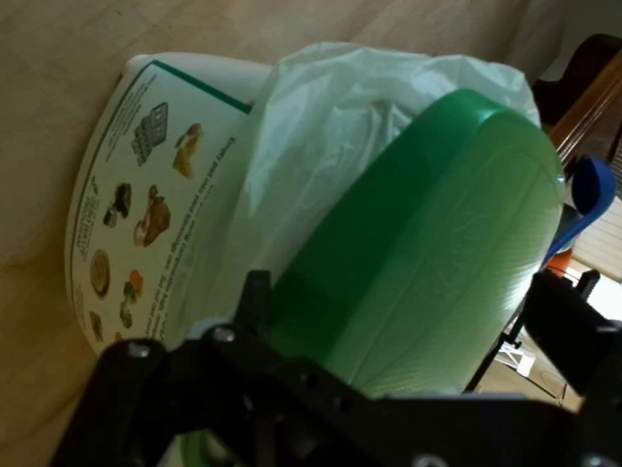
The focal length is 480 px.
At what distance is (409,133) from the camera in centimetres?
16.7

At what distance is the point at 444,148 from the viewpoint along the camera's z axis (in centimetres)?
16.1

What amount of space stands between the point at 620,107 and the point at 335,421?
76.3 cm

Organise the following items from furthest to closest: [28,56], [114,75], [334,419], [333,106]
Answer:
[114,75] → [28,56] → [333,106] → [334,419]

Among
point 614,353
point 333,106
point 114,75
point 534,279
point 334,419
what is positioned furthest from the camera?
point 114,75

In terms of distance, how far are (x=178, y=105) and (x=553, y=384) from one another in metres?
3.748

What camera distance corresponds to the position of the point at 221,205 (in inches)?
8.46

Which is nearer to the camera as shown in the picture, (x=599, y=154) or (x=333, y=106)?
(x=333, y=106)

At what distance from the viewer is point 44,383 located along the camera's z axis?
0.366m

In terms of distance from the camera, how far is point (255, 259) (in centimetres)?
18.3

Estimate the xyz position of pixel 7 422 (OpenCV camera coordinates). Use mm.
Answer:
(-229, 143, 358)

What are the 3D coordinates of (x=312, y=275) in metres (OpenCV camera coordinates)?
(0.001, 0.015, 0.164)

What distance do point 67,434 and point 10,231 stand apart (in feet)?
0.835

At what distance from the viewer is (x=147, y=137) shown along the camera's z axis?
0.257m

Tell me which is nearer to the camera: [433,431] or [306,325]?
[433,431]

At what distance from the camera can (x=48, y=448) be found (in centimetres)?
40.2

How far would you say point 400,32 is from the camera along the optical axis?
47.7 cm

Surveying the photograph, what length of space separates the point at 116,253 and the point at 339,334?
0.155 m

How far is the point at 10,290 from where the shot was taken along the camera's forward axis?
0.310 m

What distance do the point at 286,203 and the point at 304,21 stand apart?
0.833ft

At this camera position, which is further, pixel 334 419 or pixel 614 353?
pixel 614 353

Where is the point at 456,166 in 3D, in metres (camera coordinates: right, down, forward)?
(0.049, -0.023, 0.160)

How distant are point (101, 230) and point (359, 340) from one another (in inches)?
6.95
